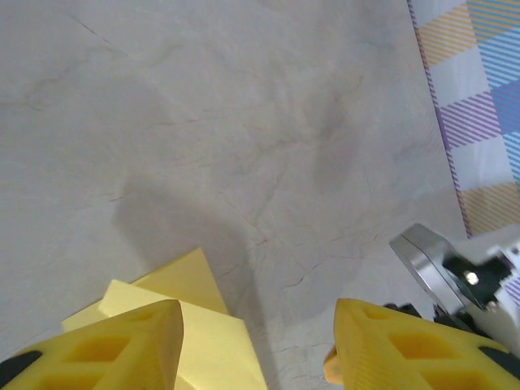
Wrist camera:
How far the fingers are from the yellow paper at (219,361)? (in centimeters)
approximately 14.2 centimeters
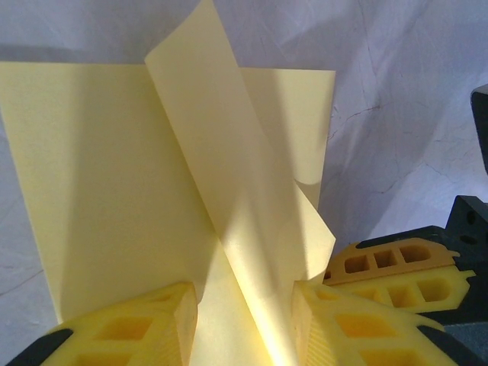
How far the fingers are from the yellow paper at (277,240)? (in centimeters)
approximately 2.1 centimeters
